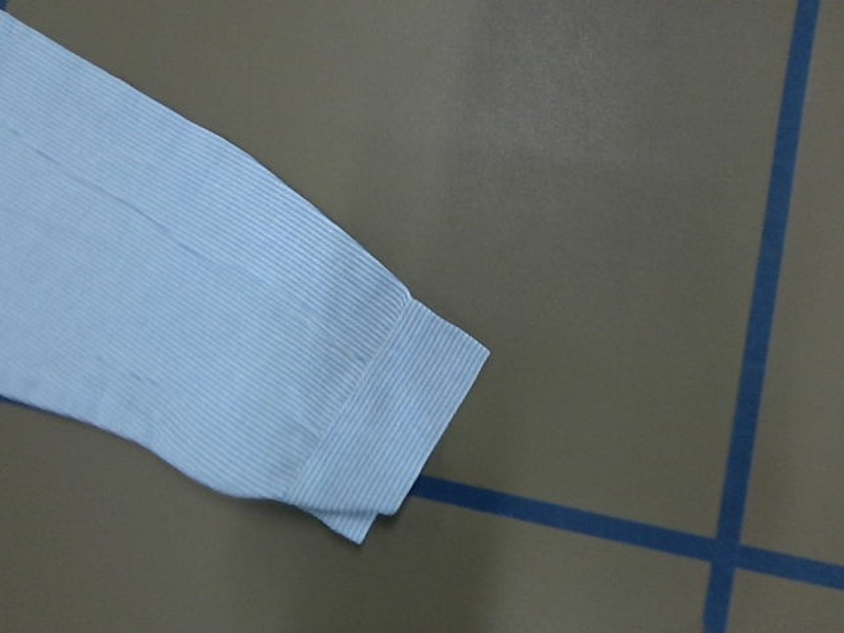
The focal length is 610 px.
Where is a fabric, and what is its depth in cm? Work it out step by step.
Pixel: (189, 313)
Endpoints: (102, 428), (256, 163)
Size in pixels = √((256 − 102)² + (428 − 163)²) = 306 px
Real size ≈ 14.4 cm
Depth = focal length × real size / size in pixels = 610 × 14.4 / 306 = 28.7 cm
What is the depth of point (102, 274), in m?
0.29
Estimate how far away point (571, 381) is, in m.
0.27
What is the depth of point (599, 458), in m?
0.27
